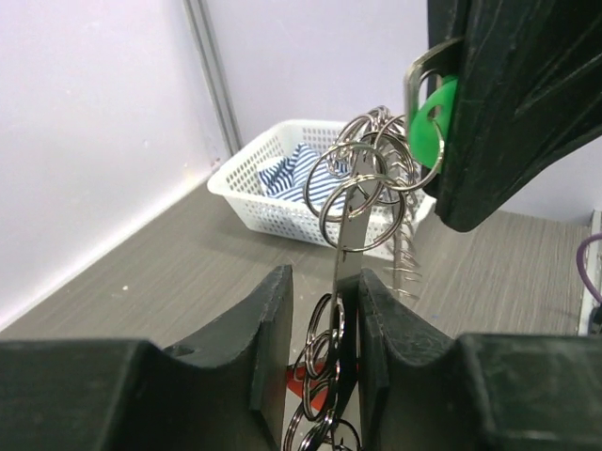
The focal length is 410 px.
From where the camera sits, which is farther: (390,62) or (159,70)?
(159,70)

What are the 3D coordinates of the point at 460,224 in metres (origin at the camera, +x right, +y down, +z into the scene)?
(0.044, 0.000, 0.108)

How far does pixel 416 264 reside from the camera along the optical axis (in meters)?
0.561

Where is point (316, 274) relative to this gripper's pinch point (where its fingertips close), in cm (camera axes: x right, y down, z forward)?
(1.6, 5.4, 44.6)

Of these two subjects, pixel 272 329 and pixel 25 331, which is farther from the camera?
pixel 25 331

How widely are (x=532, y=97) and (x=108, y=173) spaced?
29.86 inches

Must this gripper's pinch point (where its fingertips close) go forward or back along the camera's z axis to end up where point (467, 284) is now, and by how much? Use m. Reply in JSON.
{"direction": "forward", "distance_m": 0.383}

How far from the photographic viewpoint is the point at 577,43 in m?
0.076

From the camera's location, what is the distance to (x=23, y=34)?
587 millimetres

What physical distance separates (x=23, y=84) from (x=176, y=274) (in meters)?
0.345

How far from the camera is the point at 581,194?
0.600 meters

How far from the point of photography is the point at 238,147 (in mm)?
957

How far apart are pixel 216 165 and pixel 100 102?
0.287 metres

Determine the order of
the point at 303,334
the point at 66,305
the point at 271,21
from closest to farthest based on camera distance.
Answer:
the point at 303,334 < the point at 66,305 < the point at 271,21

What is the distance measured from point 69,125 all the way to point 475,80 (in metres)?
0.716

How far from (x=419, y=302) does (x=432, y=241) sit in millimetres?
125

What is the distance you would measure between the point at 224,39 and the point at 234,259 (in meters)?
0.451

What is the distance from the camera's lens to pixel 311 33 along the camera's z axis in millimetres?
700

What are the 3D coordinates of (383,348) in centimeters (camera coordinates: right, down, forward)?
(1.6, 2.3, 7.6)

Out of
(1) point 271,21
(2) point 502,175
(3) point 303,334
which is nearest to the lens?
(2) point 502,175

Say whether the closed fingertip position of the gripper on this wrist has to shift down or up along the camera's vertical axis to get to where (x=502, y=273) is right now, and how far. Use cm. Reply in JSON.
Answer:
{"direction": "down", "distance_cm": 4.8}

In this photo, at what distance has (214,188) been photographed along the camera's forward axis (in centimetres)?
63.5

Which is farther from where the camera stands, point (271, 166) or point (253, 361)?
point (271, 166)

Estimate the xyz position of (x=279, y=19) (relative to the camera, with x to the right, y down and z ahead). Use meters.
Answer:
(-0.036, -0.363, 0.718)

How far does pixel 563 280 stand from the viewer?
1.673 ft

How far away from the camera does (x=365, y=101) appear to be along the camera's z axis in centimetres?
71.8

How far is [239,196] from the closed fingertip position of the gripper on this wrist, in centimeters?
47.2
